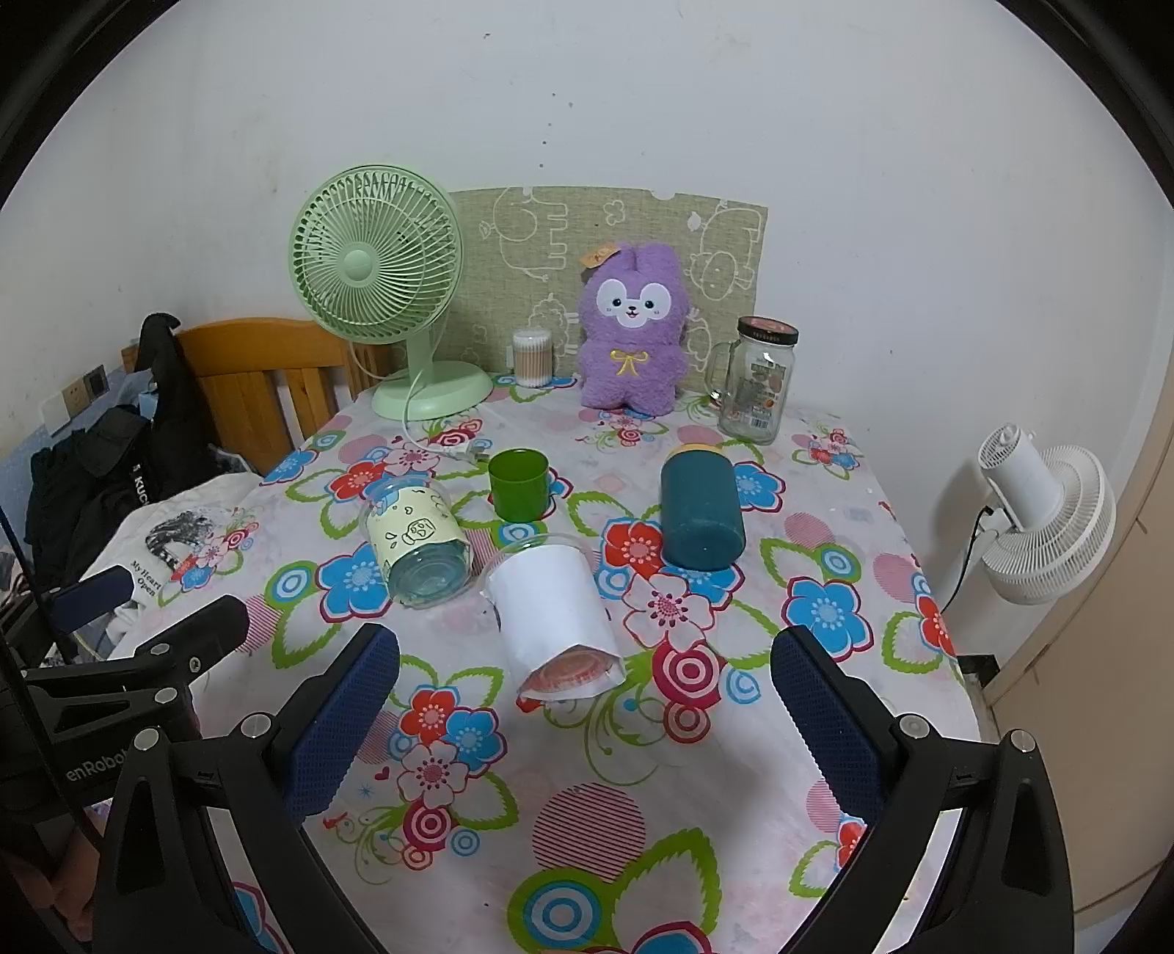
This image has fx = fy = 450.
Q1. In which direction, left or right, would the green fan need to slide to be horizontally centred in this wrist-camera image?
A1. right

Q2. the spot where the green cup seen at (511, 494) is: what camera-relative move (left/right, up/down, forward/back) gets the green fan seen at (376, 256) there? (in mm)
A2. 156mm right; 250mm down; 10mm back

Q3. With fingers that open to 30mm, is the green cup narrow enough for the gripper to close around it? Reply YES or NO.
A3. NO

